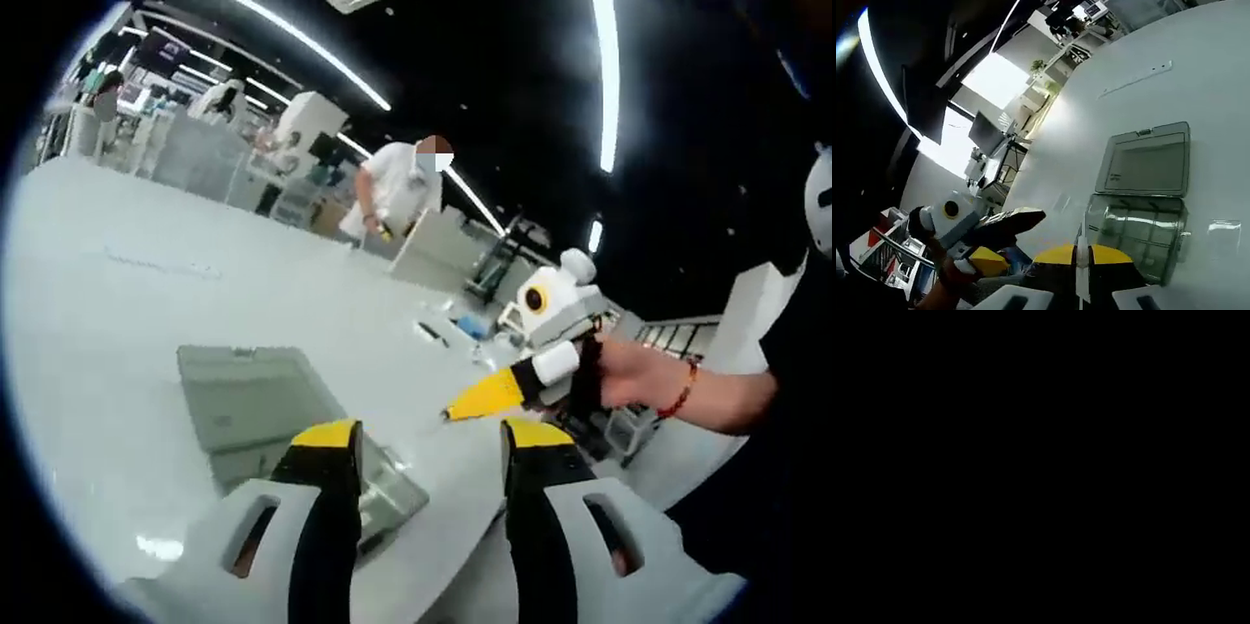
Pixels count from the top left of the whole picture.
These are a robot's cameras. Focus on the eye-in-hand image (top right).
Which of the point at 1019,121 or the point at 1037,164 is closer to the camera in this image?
the point at 1037,164

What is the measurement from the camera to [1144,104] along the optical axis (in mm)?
349

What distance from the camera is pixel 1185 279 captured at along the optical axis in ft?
0.36

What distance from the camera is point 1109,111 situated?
0.46m

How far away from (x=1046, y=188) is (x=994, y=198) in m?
2.19

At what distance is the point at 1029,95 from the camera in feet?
14.81

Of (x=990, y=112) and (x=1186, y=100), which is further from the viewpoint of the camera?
(x=990, y=112)

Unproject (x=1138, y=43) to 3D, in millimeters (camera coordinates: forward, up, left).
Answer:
(557, 521, -394)

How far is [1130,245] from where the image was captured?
0.683ft

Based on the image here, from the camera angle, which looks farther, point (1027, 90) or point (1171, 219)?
point (1027, 90)

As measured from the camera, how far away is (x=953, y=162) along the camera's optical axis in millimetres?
3819

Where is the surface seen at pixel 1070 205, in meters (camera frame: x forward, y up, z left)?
(0.388, -0.120, -0.064)

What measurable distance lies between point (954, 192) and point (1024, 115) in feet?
15.95

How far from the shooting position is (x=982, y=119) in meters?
0.92

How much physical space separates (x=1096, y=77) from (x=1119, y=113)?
0.39 metres

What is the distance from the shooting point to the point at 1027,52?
502.2cm

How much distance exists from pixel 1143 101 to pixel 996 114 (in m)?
4.72

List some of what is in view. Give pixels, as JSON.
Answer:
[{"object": "divider", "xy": [1081, 274]}]
